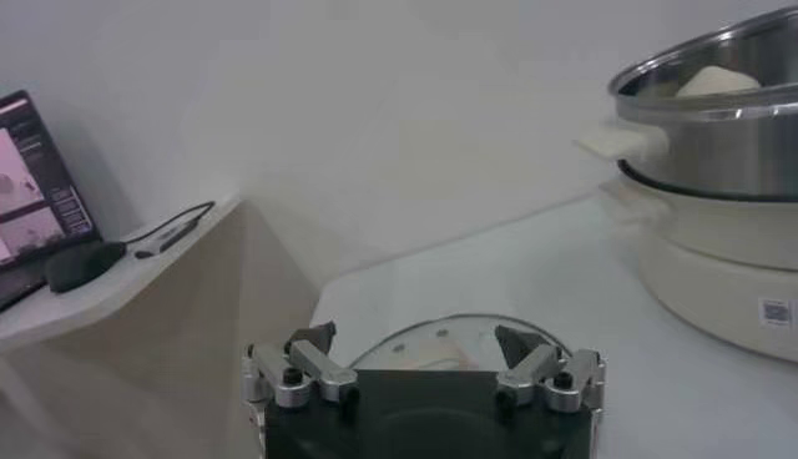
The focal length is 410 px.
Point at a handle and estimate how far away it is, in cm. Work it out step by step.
Pixel: (619, 139)
Edge pixels: (576, 144), (666, 133)
Size in the image = √((666 - 576)² + (144 - 133)²) = 91 px
Actual size ≈ 7.0 cm
Depth = focal length · actual size / size in the image = 410 · 7.0 / 91 = 31.5 cm
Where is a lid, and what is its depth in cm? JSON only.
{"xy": [450, 343], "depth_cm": 46.8}
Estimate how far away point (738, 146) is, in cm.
26.2
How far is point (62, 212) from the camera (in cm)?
67.4
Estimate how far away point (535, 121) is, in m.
0.637
